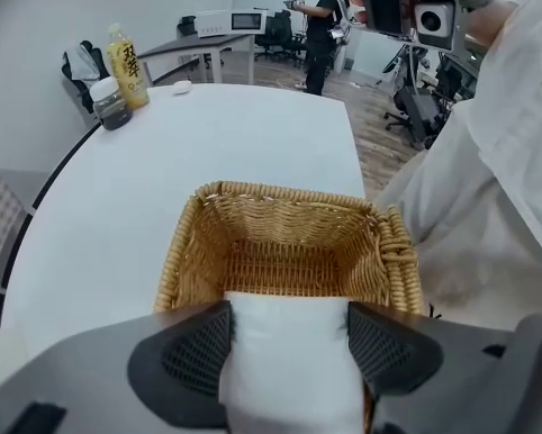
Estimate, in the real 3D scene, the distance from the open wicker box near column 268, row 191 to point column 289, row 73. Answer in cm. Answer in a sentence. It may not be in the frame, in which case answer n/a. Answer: I get 342.7 cm.
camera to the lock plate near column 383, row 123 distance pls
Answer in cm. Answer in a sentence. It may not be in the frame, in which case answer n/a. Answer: n/a
